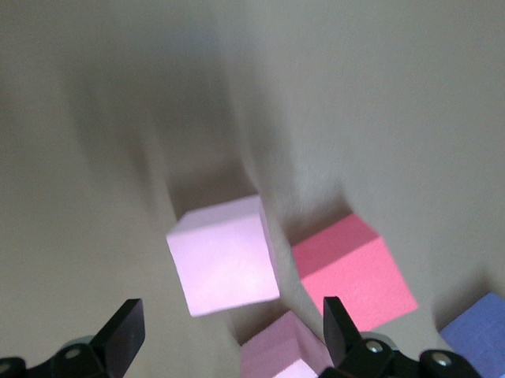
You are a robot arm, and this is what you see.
Cropping away the upper part of the picture bit by bit, which of the purple block near x=476, y=331 or the red block near x=354, y=271 is the last to remain? the purple block
For the purple block near x=476, y=331 to be kept by the crop, which half of the frame should be trimmed off, right or left? left
Seen from the camera, does reaching the purple block near x=476, y=331 from its left put the hand between the red block near x=354, y=271 and the purple block near x=476, y=331? yes
Scanning this photo from bottom to top, which do you reach first, the red block near x=354, y=271 or the purple block near x=476, y=331? the purple block
